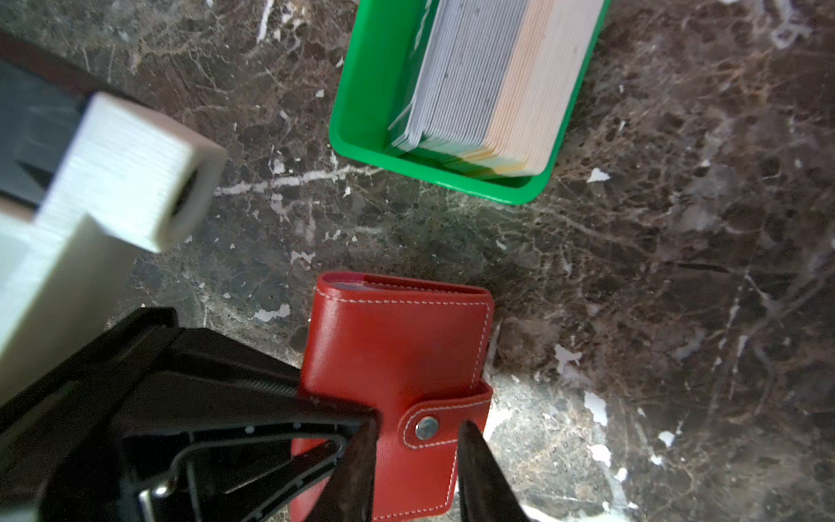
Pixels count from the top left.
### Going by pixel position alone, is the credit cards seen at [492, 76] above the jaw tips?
Yes.

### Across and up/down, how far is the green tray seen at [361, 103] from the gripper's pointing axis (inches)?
To line the gripper up with the green tray seen at [361, 103] in its own frame, it should move 0.9 inches to the left and 3.6 inches up.

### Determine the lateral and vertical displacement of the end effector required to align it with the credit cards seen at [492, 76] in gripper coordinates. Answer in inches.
Go 1.2 inches to the right and 3.9 inches up.

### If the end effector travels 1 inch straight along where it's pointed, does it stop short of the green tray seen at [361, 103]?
Yes.

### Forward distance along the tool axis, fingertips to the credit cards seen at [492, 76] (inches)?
The credit cards seen at [492, 76]: 2.4 inches.

